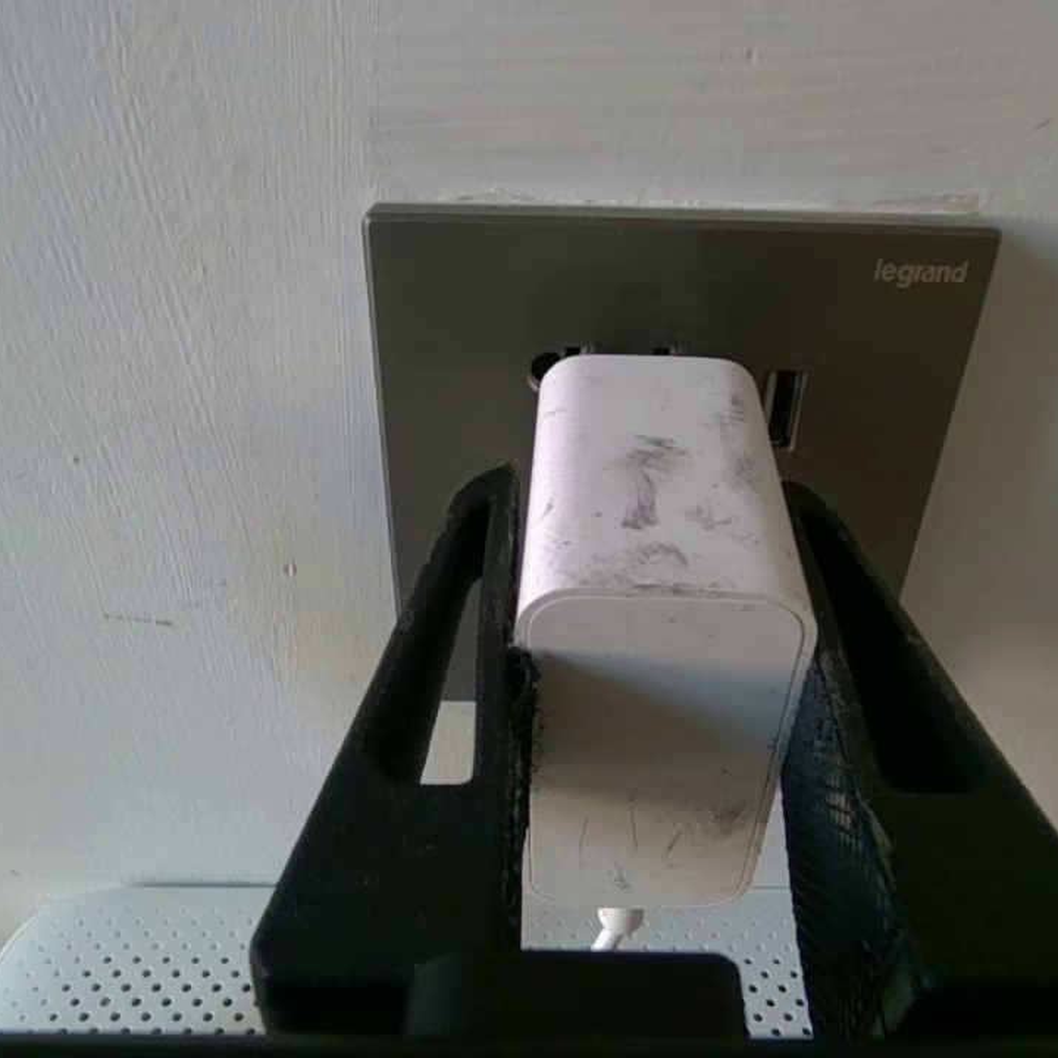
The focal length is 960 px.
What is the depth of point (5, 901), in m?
0.219
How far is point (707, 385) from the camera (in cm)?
12.2
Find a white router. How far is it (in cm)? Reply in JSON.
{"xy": [116, 957], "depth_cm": 20.2}
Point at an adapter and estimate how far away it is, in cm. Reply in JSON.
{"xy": [660, 619], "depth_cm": 9.4}
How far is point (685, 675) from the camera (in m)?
0.098
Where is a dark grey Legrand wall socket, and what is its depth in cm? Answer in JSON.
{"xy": [863, 337], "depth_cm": 13.9}
